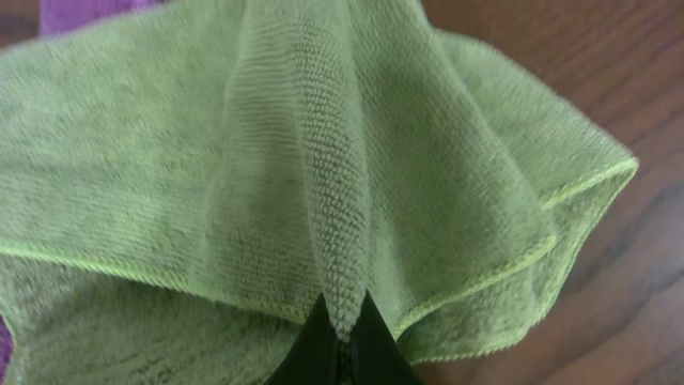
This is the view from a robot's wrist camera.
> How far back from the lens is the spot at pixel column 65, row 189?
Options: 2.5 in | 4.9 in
4.9 in
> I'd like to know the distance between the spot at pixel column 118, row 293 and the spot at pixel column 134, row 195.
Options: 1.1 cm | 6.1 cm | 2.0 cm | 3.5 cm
3.5 cm
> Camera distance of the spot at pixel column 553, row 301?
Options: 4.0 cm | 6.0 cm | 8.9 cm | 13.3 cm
13.3 cm
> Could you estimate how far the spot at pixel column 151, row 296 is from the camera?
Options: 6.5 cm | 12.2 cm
12.2 cm
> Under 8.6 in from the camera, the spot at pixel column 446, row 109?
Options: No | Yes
Yes
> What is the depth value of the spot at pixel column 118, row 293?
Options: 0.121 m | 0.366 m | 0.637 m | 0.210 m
0.121 m
